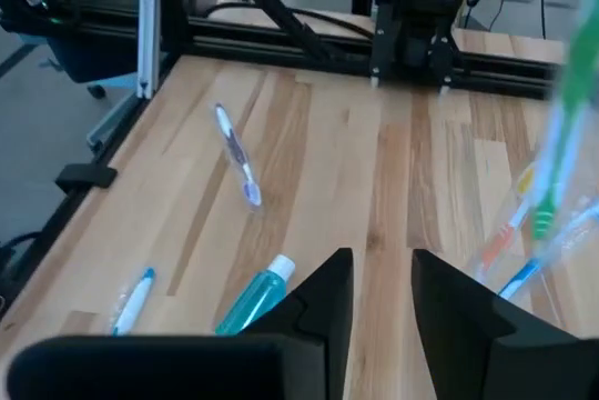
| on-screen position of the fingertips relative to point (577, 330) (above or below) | above |
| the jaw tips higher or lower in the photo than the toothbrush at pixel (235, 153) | lower |
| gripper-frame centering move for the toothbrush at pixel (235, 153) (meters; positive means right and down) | (-0.151, 0.045) |
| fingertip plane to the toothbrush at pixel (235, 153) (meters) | 0.341 |
